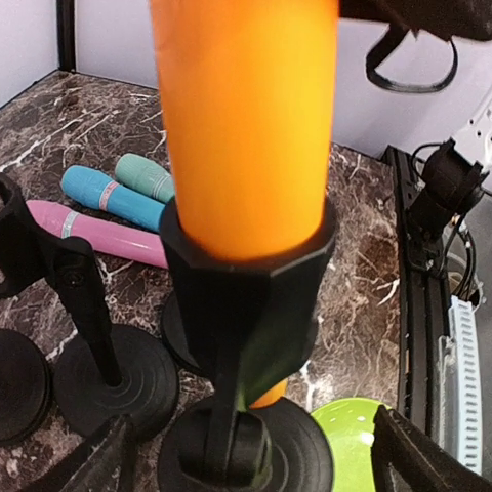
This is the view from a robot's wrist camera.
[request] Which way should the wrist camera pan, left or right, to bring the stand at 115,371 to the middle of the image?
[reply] left
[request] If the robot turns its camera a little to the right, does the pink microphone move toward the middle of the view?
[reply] no
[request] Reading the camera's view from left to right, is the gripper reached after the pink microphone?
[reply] yes
